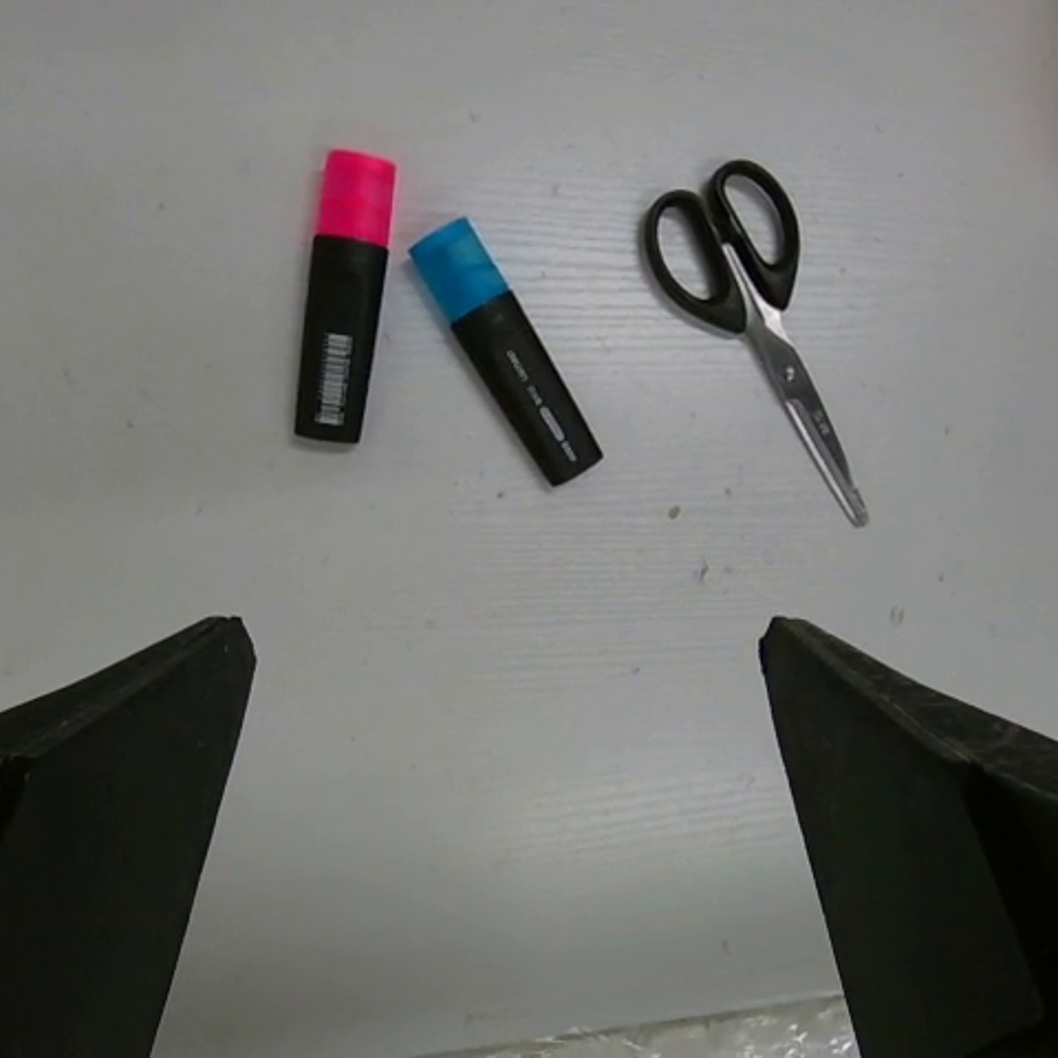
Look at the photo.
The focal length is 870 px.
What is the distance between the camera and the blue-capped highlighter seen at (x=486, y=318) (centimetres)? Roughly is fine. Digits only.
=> 32
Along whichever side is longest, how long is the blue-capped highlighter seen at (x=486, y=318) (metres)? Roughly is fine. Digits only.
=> 0.10
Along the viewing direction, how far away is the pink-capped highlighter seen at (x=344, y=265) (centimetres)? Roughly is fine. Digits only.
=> 31
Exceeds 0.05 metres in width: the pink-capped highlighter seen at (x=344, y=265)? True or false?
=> False.
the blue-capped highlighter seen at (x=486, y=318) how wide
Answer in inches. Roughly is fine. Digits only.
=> 1
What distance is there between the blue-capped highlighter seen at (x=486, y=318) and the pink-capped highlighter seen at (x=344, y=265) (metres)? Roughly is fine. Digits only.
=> 0.05
